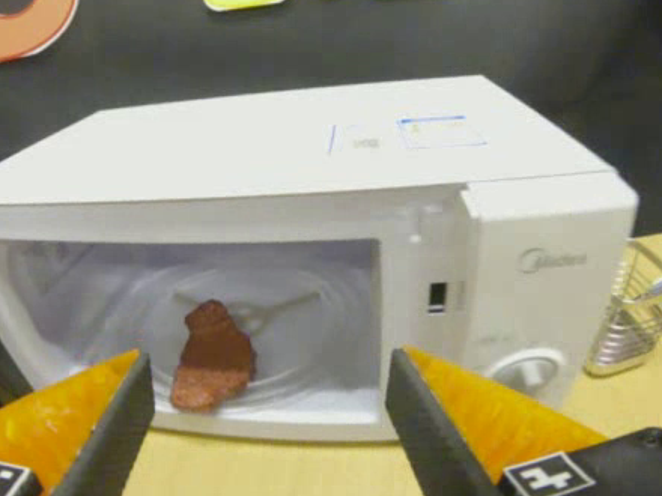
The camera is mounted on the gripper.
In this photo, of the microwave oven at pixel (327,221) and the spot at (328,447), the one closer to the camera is the microwave oven at pixel (327,221).
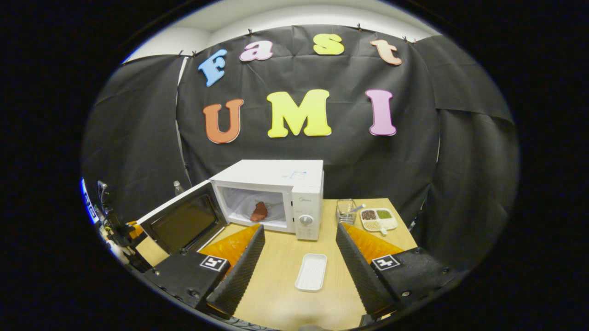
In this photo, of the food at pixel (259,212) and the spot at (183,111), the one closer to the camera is the food at pixel (259,212).
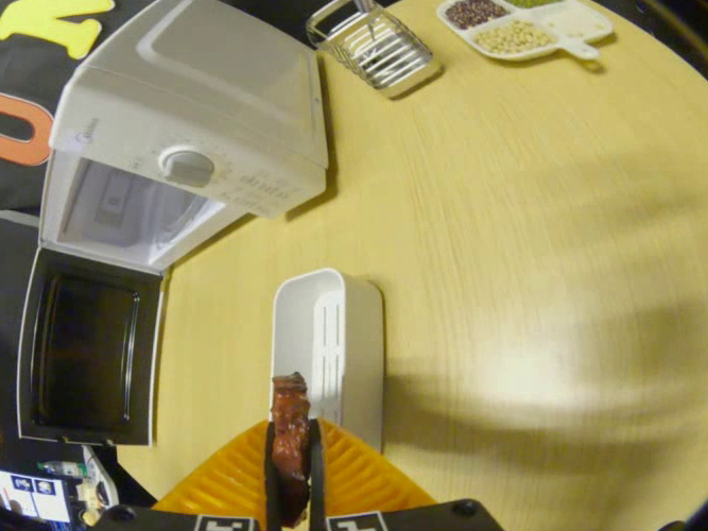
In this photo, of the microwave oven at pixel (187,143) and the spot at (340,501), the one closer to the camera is the spot at (340,501).
